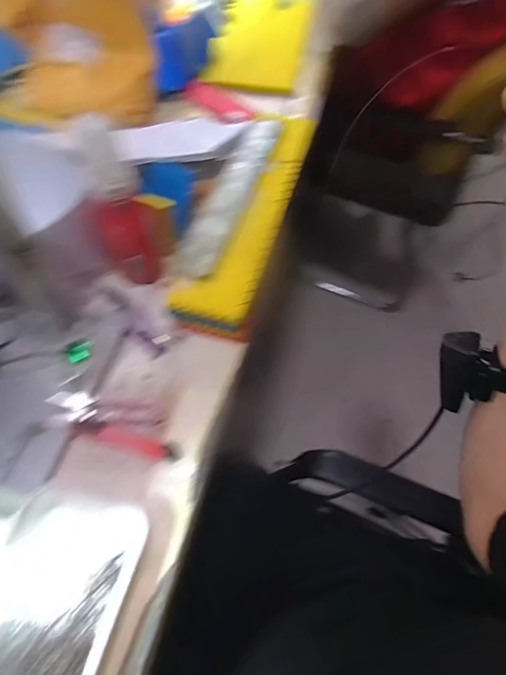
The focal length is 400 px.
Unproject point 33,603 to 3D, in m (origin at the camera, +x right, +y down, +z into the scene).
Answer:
(-0.176, 0.212, 0.323)

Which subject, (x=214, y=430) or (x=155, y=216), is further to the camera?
(x=155, y=216)

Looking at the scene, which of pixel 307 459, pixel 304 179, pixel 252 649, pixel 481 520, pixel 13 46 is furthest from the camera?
pixel 304 179

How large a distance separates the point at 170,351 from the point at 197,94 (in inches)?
17.58

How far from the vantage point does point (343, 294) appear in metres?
1.370

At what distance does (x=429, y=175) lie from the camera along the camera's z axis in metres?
0.880

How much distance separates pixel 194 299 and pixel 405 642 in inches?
15.51

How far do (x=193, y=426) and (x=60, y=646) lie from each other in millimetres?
194

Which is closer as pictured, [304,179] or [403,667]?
[403,667]

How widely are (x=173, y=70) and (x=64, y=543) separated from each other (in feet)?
2.175

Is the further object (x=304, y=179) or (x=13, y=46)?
(x=304, y=179)

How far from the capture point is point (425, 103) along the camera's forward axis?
0.789 metres

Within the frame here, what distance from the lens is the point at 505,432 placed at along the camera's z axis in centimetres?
34.0

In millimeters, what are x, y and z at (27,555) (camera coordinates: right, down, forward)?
(-187, 181, 335)

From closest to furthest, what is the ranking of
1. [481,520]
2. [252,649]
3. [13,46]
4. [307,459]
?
[481,520] < [252,649] < [307,459] < [13,46]

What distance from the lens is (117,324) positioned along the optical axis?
0.432 metres

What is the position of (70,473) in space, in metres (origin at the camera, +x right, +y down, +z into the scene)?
(-0.166, 0.124, 0.367)

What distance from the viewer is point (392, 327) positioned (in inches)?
52.14

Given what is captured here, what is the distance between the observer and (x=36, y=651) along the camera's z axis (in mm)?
309

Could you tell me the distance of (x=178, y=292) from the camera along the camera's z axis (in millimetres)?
407

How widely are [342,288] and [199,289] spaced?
3.372ft

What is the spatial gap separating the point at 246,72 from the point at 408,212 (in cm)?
48.9

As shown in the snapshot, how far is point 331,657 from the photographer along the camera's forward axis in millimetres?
398
